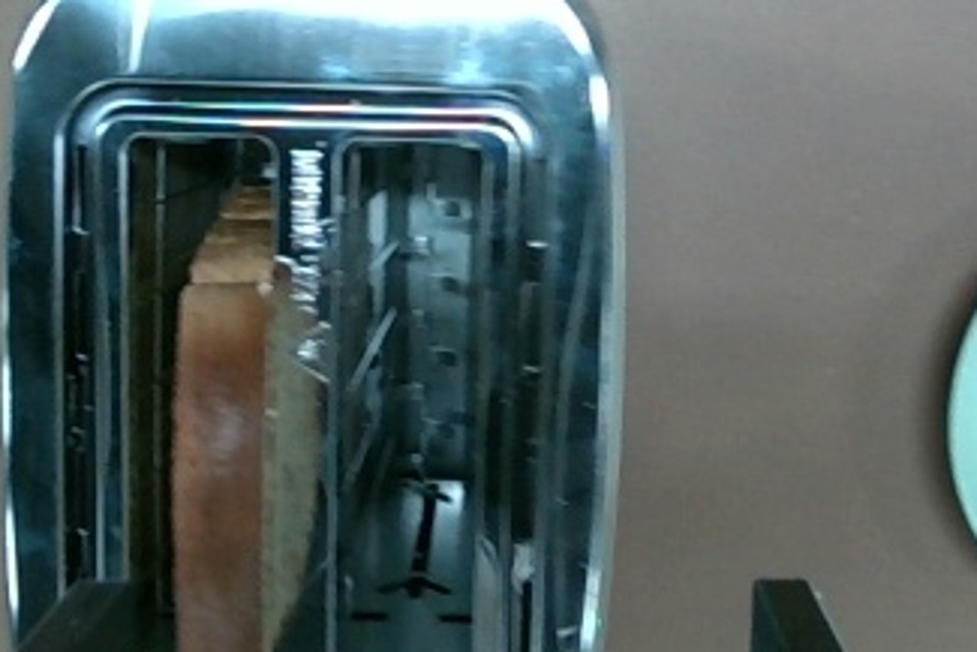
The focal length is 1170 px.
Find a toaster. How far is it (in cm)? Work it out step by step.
Pixel: (539, 43)
Edges: (1, 354), (620, 354)
Apparent span = 620 - 1 = 619 px
True span: about 15.3 cm
Depth = focal length * true span / apparent span = 1170 * 15.3 / 619 = 28.9 cm
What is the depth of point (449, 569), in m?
0.315
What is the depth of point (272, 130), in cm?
28.2
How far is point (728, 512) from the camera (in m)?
0.482
